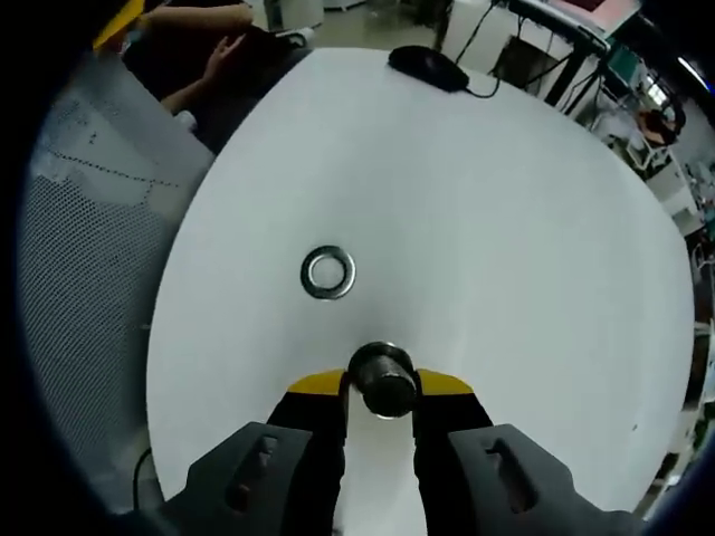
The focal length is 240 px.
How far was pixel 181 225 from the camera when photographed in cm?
16.3

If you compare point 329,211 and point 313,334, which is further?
point 329,211

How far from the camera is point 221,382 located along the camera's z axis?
0.132 meters

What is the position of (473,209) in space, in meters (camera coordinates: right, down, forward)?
(0.080, -0.046, 0.173)

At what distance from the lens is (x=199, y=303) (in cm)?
14.6

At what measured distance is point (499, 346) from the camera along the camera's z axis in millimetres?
145

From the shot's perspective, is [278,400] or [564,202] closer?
[278,400]

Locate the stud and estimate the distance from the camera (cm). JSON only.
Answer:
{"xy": [383, 379], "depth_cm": 7.4}

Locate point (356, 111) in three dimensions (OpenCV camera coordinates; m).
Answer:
(-0.016, -0.158, 0.200)

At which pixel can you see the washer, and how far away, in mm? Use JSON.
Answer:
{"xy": [329, 273], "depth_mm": 155}

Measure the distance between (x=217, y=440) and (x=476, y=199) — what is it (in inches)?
11.37

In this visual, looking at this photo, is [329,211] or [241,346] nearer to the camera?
[241,346]

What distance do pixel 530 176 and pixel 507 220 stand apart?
0.235 feet

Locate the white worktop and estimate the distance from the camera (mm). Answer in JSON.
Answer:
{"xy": [502, 257], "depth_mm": 163}

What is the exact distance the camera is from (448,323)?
0.488 feet

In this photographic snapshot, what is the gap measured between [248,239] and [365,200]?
94mm

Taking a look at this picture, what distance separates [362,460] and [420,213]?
183 millimetres

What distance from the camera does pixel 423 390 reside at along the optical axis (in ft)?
0.279

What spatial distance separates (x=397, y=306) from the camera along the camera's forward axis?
15.1cm

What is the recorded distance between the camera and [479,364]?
14.1 cm
